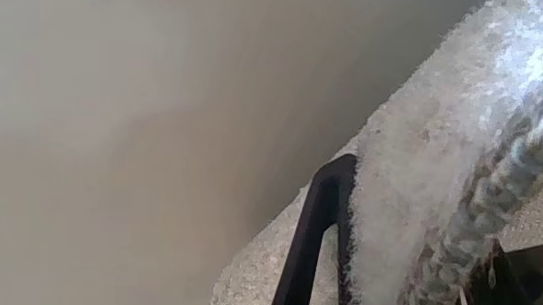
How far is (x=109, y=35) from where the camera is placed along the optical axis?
189 mm

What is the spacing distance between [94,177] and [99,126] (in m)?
0.021

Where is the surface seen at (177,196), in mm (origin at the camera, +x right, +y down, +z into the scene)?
(-36, 18, 235)

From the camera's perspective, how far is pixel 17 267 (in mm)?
223

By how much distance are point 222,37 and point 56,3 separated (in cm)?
5.2

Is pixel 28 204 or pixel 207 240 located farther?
pixel 207 240

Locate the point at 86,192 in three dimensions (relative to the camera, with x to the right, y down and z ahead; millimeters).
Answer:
(-65, 14, 217)

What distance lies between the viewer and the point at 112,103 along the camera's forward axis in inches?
7.95

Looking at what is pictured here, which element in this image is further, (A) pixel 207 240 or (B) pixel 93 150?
(A) pixel 207 240

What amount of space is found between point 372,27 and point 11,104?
128 mm

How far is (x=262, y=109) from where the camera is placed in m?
0.228

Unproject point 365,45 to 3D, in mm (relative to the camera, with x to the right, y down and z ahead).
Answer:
(37, -41, 231)

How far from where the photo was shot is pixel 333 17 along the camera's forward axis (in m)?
0.218

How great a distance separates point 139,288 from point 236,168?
68 mm

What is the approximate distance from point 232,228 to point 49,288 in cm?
7.5

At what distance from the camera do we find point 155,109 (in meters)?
0.210

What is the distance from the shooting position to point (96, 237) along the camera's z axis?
23.0 cm

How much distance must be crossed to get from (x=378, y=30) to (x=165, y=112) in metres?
0.086

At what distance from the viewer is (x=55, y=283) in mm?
235

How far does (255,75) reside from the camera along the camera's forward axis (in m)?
0.218

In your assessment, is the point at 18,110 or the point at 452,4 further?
the point at 452,4
